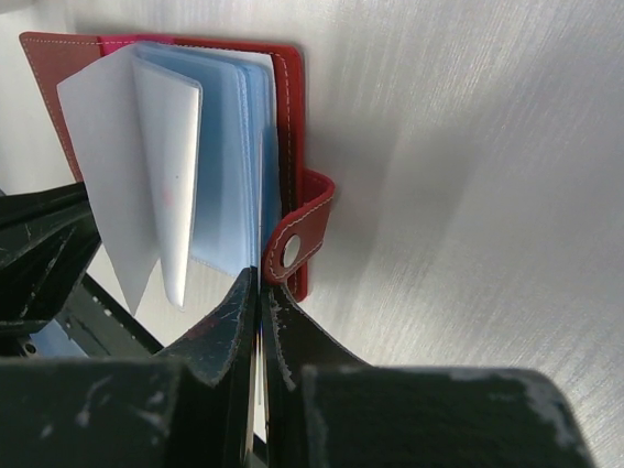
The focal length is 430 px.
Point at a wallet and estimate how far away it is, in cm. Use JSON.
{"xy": [195, 83], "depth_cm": 14.6}
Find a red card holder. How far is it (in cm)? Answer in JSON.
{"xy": [55, 55], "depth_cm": 20.3}
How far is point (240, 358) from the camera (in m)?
0.076
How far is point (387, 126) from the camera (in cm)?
12.7
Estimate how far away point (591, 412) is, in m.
0.122
